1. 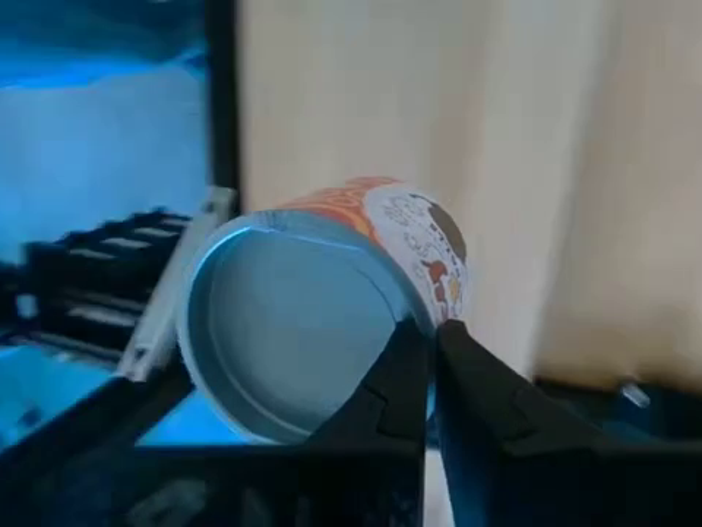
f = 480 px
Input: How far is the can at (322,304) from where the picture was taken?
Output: ~0.123 m
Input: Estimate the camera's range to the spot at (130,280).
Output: ~0.437 m
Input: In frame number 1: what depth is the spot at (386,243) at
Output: ~0.103 m
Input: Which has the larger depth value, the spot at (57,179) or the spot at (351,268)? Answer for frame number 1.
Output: the spot at (57,179)
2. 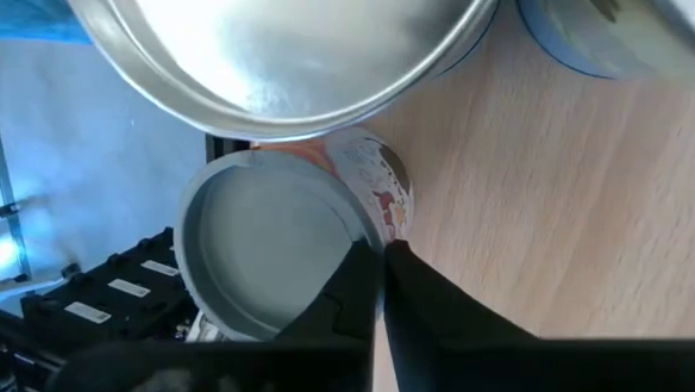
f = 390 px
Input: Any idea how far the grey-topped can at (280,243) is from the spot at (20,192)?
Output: ~1.952 m
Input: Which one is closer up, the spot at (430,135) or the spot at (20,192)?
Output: the spot at (430,135)
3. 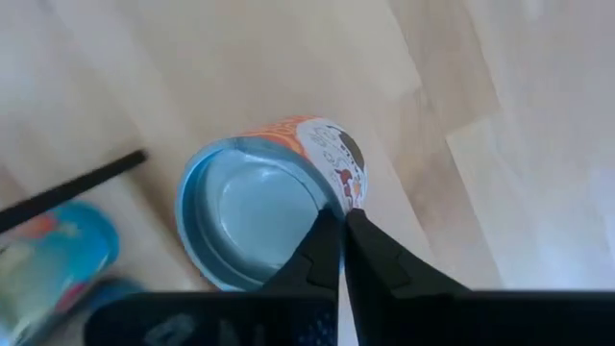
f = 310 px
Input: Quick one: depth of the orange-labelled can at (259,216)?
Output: ~0.126 m
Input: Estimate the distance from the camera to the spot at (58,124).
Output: ~0.283 m
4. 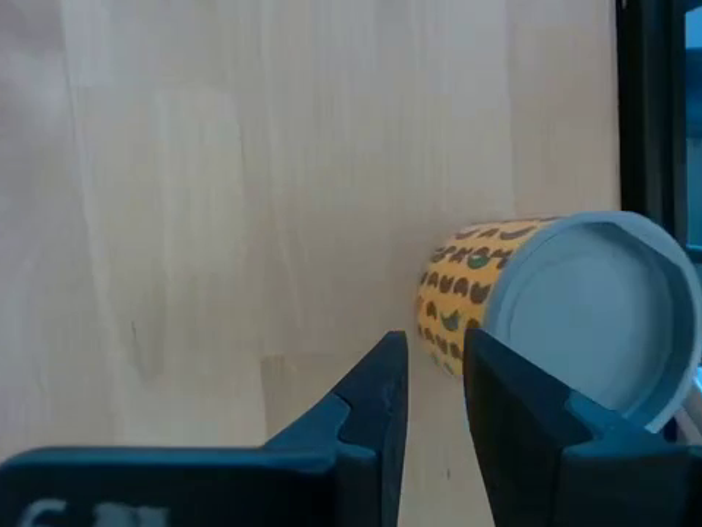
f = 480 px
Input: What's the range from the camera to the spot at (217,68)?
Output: ~0.154 m
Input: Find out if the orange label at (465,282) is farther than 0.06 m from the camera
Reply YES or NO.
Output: YES
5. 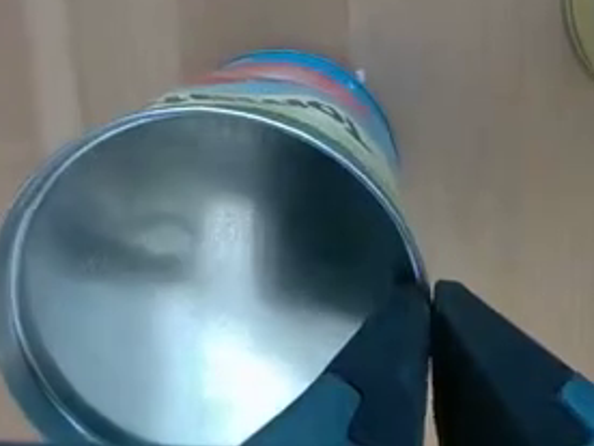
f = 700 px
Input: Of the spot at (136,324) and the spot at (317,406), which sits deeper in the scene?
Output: the spot at (136,324)
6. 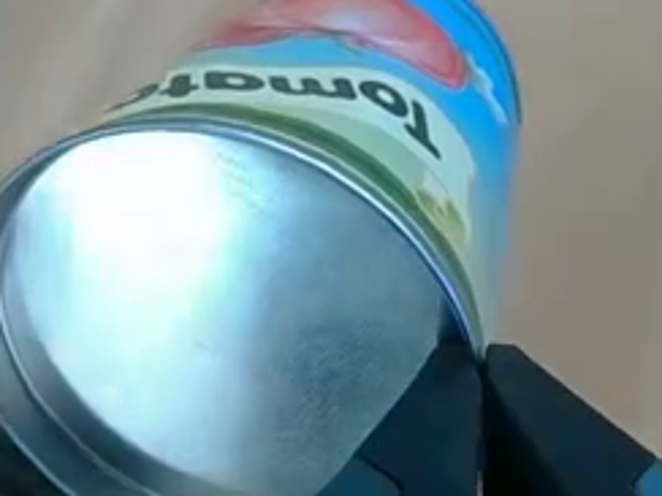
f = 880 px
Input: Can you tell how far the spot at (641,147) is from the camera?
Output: ~0.335 m
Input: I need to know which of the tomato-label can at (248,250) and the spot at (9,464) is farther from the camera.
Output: the spot at (9,464)
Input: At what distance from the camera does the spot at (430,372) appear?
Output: ~0.096 m
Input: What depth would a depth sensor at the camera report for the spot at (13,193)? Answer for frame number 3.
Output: ~0.312 m
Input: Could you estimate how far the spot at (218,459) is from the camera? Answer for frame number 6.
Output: ~0.127 m
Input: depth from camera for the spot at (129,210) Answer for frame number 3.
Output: ~0.253 m
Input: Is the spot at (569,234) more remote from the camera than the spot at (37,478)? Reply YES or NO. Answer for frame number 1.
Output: YES
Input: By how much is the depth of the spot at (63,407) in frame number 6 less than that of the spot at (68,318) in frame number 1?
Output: 0.320 m
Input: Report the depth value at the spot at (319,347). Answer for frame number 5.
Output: ~0.118 m
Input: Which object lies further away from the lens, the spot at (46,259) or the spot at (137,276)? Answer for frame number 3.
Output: the spot at (137,276)
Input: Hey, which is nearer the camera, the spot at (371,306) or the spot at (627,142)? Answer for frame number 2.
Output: the spot at (371,306)
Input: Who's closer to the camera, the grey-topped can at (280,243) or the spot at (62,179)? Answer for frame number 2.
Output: the grey-topped can at (280,243)
